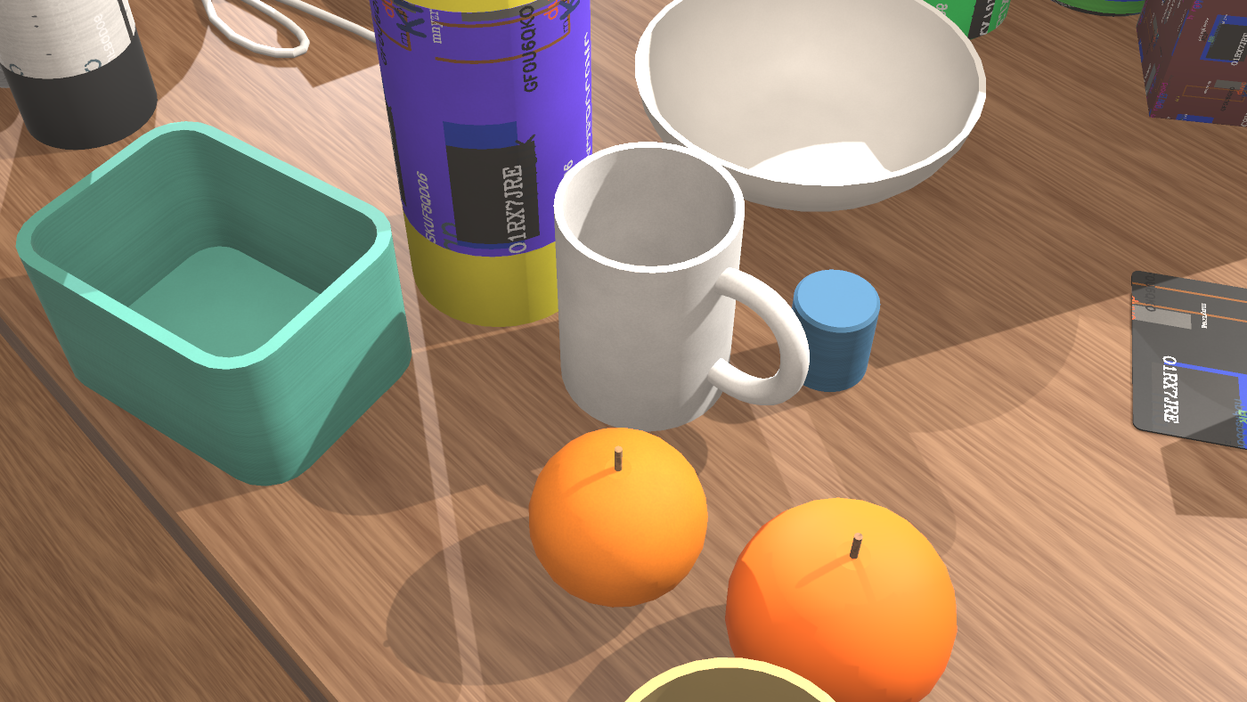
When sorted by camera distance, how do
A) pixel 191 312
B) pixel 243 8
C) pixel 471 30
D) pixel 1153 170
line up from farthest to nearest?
pixel 243 8 → pixel 1153 170 → pixel 191 312 → pixel 471 30

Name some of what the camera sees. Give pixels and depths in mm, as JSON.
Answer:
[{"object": "bin", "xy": [224, 291], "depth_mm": 555}, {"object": "cylinder", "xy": [836, 327], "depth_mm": 498}]

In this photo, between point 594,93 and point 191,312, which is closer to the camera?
point 191,312

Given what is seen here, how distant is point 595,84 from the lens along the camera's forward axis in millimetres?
650

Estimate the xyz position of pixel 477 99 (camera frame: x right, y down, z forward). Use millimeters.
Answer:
(-49, -85, 460)

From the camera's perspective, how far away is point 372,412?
1.700ft

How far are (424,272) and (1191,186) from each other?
34.0 cm

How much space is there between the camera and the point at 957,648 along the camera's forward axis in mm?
455

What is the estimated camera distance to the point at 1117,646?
45.5cm

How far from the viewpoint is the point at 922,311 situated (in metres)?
0.554

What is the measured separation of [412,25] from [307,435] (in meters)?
0.151

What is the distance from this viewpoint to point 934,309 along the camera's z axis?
0.555m

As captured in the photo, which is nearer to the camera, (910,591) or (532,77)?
(910,591)

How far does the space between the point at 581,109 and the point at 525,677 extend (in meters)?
0.200

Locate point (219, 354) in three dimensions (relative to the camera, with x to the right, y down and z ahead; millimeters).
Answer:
(-158, 1, 533)

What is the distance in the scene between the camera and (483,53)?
0.446 m

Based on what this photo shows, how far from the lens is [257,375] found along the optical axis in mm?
452

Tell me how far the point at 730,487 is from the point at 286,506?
16.1cm
